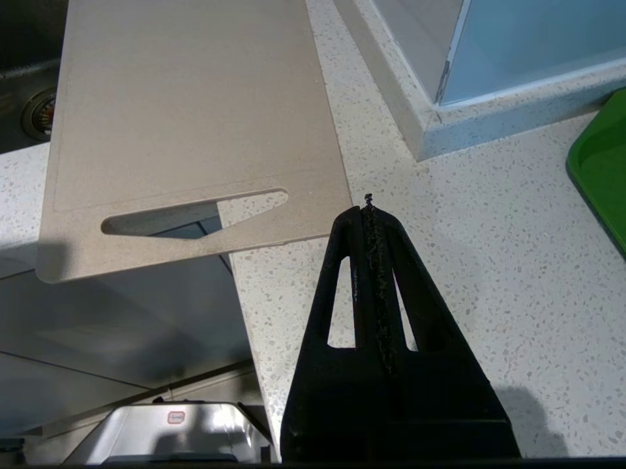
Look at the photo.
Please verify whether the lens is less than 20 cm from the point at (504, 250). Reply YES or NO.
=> NO
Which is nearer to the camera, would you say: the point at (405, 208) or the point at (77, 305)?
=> The point at (405, 208)
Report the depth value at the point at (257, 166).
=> 35.0 cm
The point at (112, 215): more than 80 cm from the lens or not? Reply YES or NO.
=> NO
